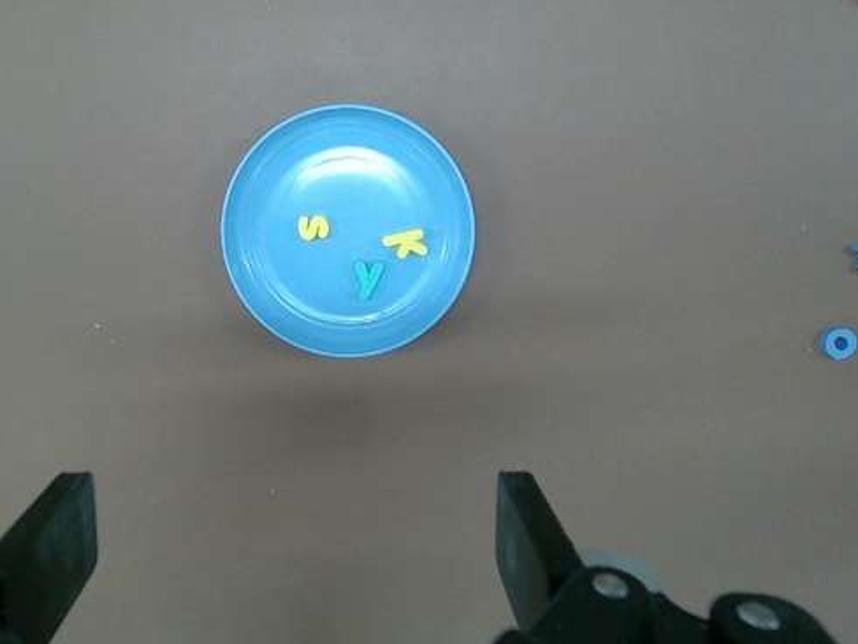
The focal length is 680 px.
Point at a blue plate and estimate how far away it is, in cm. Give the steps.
Position in the image: (299, 292)
Endpoints: (220, 231), (475, 231)
Apparent size = 475 − 220 = 255 px
Real size ≈ 19.8 cm
Depth = focal length × real size ÷ apparent size = 680 × 19.8 ÷ 255 = 52.8 cm
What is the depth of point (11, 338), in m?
0.57
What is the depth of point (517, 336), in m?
0.56
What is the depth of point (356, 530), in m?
0.57
